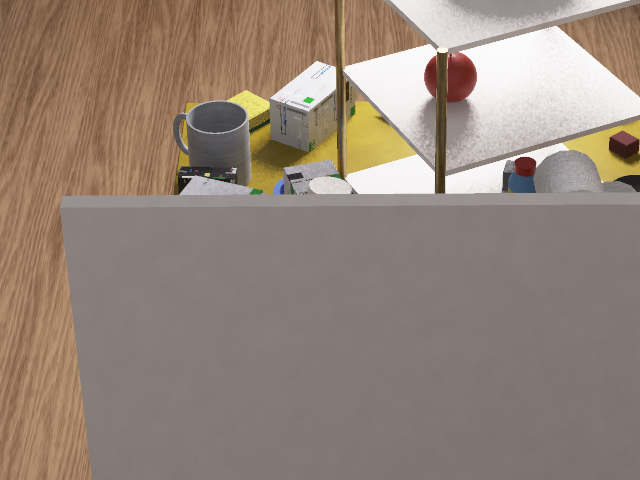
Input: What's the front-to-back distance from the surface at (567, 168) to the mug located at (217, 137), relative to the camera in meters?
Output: Around 0.41 m
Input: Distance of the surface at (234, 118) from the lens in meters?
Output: Around 2.88 m
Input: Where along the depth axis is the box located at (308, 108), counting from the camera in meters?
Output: Around 2.91 m
